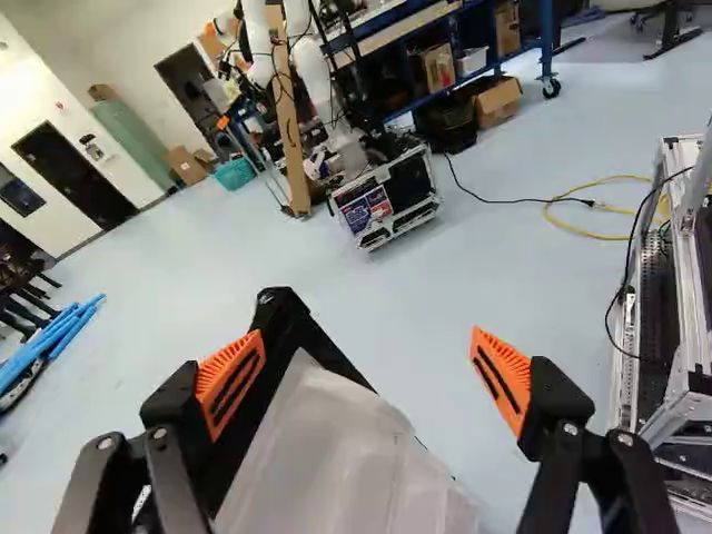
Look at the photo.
Q1. distance from camera to the spot at (536,238)? [feet] A rough figure will do. Answer in a sentence.
A1. That's 4 ft.

Q2. The spot at (118,157) or the spot at (171,419), farther from camera? Answer in a sentence.
A2. The more distant is the spot at (118,157).

Q3. I'm trying to figure out if the spot at (495,306) or the spot at (190,277) is closer to the camera. Which? Answer in a sentence.
A3. It looks like the spot at (495,306) is nearer.

Q4. Depth check: is the spot at (388,99) in front of the spot at (125,228) from the camera's point of view?
A4. yep

